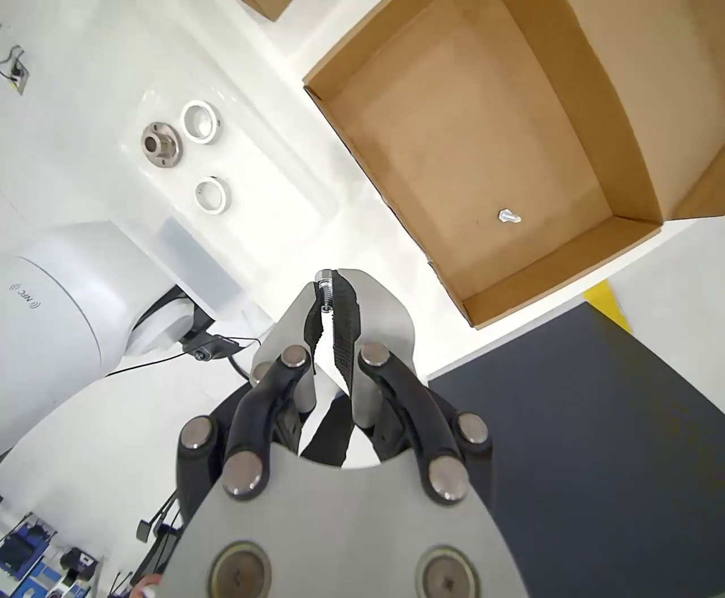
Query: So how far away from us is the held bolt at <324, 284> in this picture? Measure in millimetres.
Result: 127 millimetres
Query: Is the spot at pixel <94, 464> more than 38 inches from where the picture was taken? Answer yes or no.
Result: yes
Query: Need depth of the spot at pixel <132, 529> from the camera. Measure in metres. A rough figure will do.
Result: 2.50 metres
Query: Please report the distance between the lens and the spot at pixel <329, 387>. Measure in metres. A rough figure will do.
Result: 1.45 metres
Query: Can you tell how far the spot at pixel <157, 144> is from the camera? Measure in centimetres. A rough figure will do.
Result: 33 centimetres
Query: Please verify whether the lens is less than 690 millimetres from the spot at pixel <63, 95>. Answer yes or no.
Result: yes
